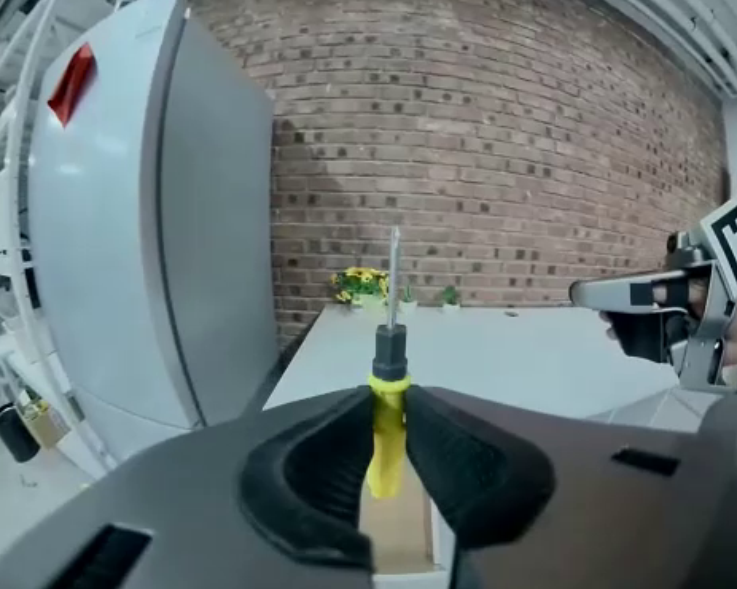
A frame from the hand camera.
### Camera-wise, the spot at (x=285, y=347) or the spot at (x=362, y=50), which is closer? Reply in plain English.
The spot at (x=362, y=50) is the nearer one.

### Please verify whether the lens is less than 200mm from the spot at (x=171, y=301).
nope

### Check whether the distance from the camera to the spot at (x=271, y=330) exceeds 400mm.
yep

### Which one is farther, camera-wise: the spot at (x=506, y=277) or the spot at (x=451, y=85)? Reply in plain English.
It's the spot at (x=506, y=277).

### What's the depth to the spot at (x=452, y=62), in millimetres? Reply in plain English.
Around 627mm.

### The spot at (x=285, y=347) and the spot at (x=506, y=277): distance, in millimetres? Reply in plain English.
Straight line: 971mm.

